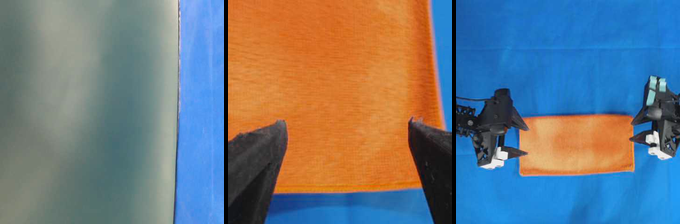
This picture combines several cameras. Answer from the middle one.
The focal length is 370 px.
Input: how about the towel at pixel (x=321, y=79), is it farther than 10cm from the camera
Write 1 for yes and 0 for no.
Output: 1
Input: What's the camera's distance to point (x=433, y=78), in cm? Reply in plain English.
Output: 25.8cm from the camera.
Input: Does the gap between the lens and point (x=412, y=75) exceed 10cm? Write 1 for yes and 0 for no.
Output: 1
